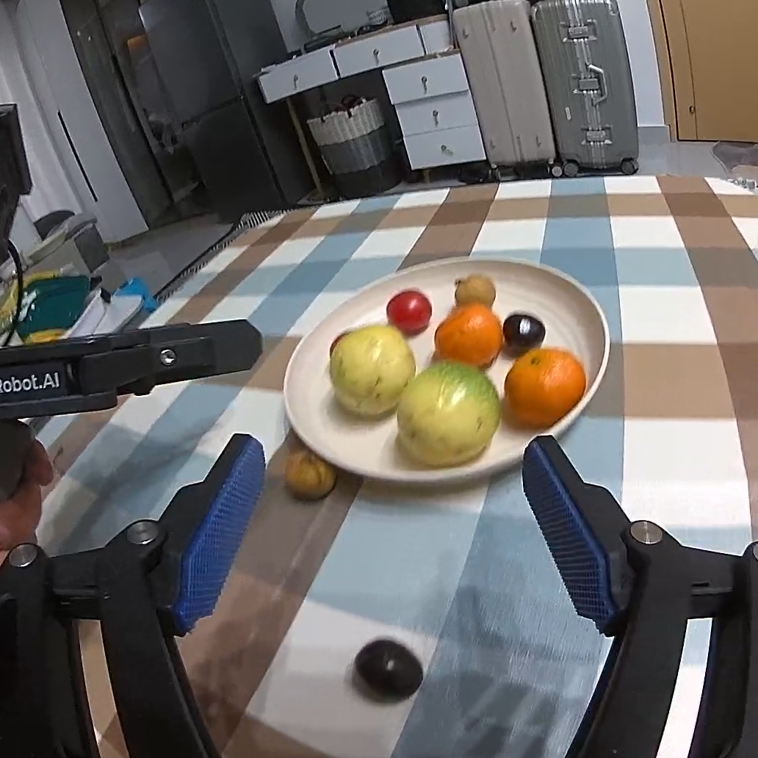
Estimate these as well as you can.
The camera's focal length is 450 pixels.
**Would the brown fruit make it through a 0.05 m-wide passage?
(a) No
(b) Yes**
b

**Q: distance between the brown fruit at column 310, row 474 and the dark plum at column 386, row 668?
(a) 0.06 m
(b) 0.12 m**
b

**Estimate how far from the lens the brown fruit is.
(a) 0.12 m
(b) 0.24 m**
b

